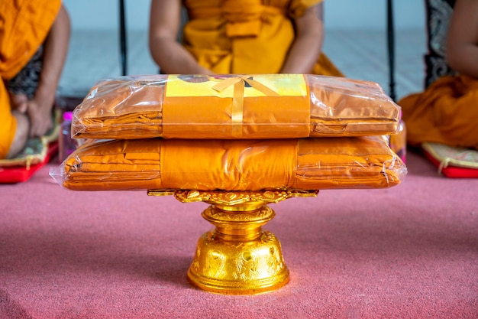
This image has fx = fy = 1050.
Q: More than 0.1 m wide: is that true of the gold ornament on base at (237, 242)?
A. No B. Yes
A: B
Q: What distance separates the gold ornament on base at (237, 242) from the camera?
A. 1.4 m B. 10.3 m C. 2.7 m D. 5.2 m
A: A
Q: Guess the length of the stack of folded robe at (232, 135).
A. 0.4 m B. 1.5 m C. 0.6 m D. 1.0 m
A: A
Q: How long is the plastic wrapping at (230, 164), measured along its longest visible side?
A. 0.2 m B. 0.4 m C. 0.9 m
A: B
